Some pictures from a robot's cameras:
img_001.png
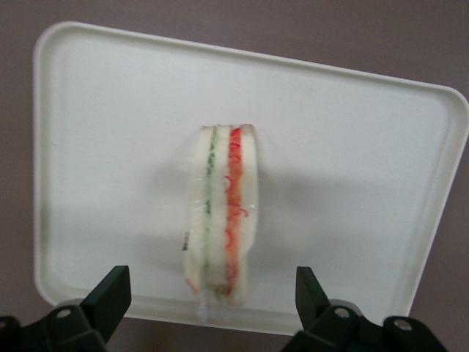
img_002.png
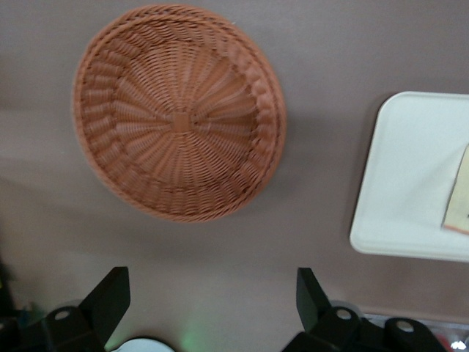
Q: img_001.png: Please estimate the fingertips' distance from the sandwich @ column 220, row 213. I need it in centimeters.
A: 5.4 cm away.
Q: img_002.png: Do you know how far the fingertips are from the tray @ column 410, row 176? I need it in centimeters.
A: 39.4 cm from the fingertips.
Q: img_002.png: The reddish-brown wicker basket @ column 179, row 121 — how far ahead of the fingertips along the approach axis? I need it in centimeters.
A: Roughly 27.8 cm.
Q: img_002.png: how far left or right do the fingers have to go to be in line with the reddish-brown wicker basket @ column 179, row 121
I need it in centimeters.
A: Approximately 7.0 cm to the left.
